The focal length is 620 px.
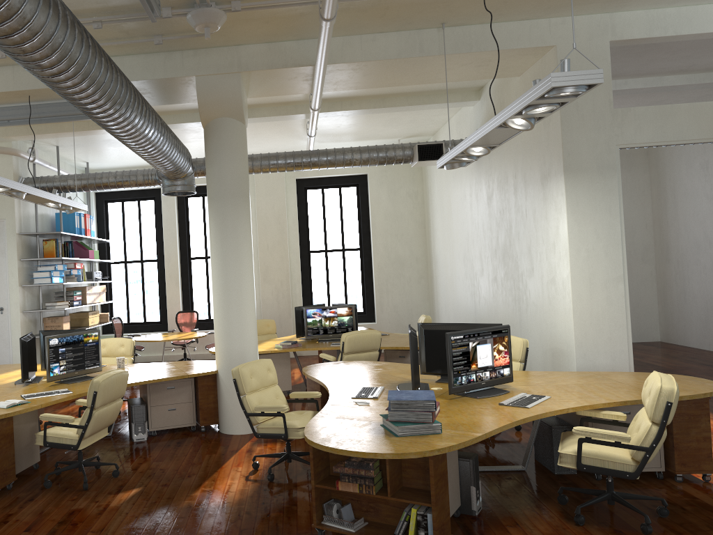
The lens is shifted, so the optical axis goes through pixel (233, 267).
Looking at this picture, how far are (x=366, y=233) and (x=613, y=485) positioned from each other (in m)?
9.69

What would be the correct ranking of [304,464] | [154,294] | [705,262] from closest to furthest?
1. [304,464]
2. [705,262]
3. [154,294]

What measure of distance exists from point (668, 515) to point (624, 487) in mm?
608

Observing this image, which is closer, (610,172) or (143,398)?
(610,172)

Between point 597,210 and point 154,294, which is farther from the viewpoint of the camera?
point 154,294

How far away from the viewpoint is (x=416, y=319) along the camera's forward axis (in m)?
13.5

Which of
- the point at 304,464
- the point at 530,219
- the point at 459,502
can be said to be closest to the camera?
the point at 459,502

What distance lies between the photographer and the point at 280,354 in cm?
935

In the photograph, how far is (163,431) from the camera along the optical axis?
24.7ft

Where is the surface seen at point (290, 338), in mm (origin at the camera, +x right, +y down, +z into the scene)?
(958, 1203, 10410)

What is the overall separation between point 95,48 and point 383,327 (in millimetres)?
10353

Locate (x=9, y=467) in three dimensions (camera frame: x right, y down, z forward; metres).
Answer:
(-2.03, 1.82, 5.61)

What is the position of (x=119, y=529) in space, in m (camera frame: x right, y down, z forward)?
(-0.85, 1.96, 4.62)

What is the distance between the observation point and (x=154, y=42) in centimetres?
655

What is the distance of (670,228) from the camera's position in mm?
12438

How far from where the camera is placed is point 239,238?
7.25 metres

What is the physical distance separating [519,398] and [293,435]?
6.13 feet

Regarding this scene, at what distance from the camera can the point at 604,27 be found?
6580 millimetres

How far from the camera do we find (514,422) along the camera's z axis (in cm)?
429

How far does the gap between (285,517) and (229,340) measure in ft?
9.07

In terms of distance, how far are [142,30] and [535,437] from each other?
5.43 meters

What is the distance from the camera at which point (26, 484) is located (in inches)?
228
